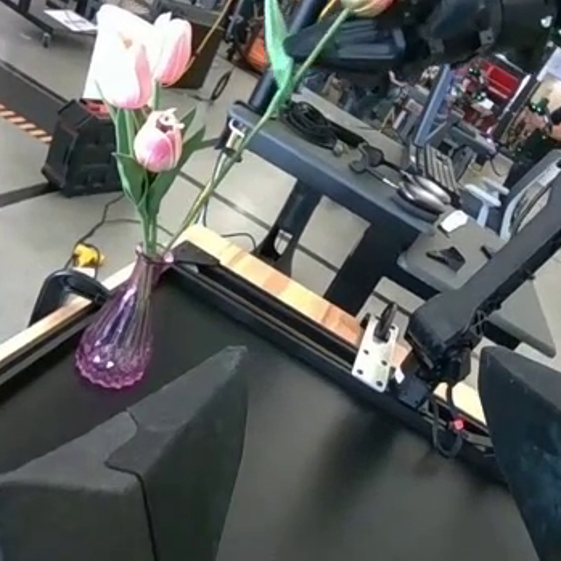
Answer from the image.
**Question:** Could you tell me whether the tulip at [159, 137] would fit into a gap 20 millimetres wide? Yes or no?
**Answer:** no

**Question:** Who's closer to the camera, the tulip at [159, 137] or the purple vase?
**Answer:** the tulip

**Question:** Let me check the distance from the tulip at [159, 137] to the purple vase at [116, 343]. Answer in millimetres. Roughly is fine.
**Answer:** 228 millimetres

